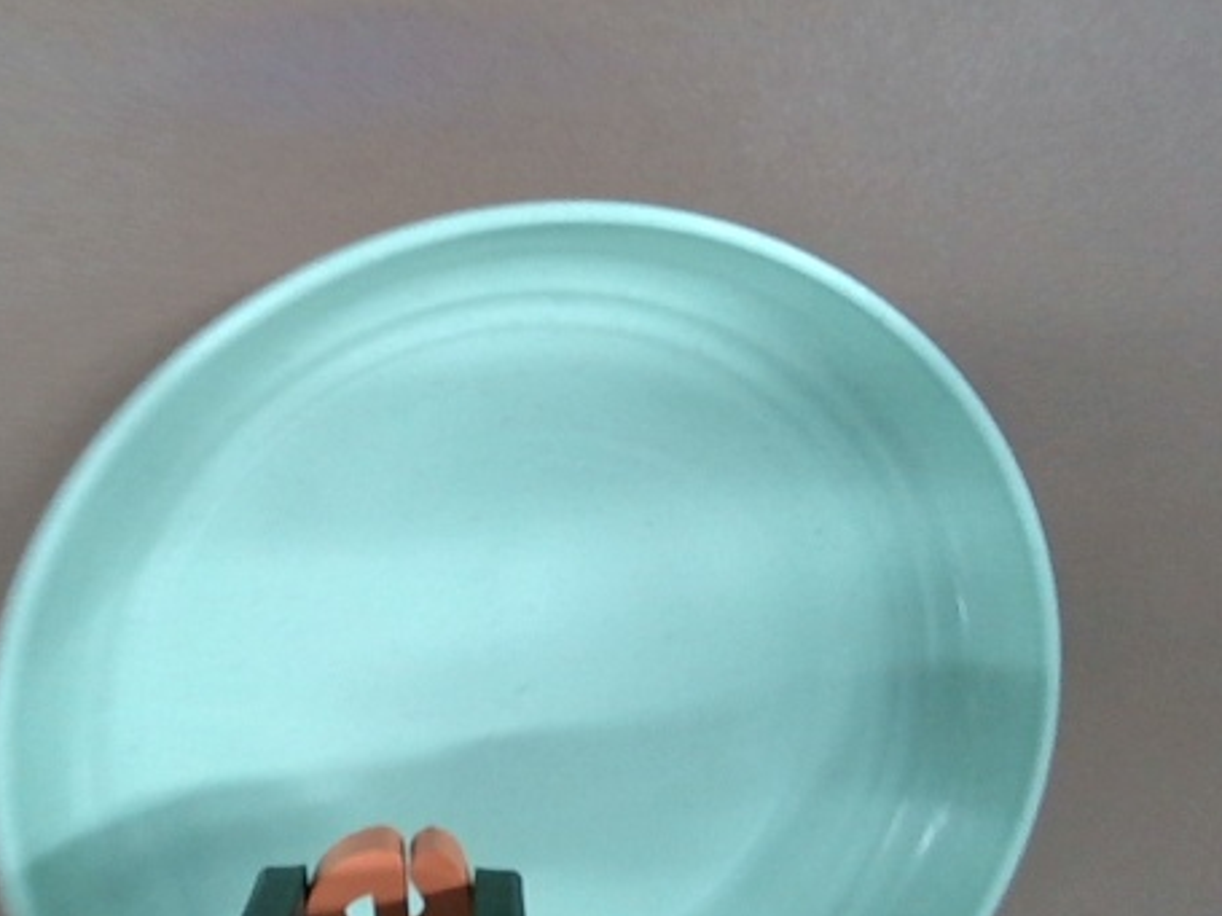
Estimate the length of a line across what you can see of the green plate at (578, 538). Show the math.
True span ≈ 19.0 cm
Edges: (10, 597), (1056, 659)
Span in pixels = √((1056 − 10)² + (659 − 597)²) = 1048 px
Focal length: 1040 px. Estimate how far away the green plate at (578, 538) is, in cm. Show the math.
Depth = focal length × true span / span in pixels = 1040 × 19.0 / 1048 = 18.9 cm
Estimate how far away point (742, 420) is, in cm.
19.8
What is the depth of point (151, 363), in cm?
18.6
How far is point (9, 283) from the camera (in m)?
0.18
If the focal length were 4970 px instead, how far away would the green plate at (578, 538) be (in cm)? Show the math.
Depth = focal length × true span / span in pixels = 4970 × 19.0 / 1048 = 90.1 cm
